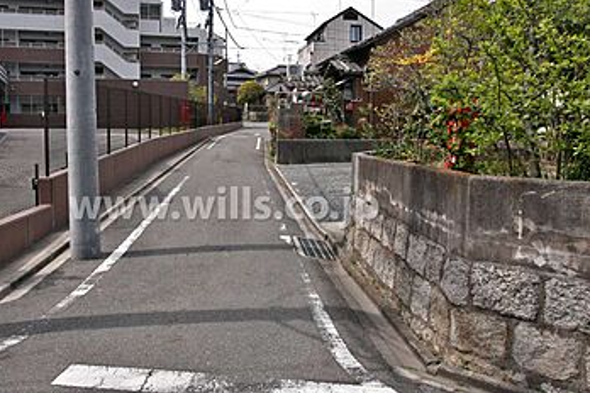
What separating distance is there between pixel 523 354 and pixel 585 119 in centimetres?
177

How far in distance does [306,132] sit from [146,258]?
45.8ft

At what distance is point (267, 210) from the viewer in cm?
1148

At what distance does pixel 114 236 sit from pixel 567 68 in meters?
6.77

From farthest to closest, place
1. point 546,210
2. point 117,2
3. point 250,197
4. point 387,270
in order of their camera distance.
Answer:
point 117,2, point 250,197, point 387,270, point 546,210

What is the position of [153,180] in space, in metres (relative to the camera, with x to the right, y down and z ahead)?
(-3.91, -0.44, 15.52)

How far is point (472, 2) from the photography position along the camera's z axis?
5974mm

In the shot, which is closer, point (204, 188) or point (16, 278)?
point (16, 278)

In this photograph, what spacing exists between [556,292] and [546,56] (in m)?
1.96

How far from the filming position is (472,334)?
4194 millimetres

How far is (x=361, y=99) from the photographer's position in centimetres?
2750

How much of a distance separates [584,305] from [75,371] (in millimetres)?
3326

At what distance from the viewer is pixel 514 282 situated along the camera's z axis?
3949 millimetres

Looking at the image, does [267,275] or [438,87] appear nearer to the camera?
[438,87]

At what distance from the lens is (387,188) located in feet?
20.5

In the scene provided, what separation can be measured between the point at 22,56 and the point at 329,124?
31.0 meters

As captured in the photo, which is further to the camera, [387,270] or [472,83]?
[387,270]

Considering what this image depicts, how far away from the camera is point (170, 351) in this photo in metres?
4.46

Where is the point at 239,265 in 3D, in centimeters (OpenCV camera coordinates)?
(-71, 87, 731)

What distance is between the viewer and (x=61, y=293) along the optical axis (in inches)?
235

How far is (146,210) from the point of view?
1120 cm

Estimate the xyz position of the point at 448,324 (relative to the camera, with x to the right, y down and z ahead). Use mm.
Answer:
(1094, 925, 4407)

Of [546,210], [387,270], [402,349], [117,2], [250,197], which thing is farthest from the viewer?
[117,2]
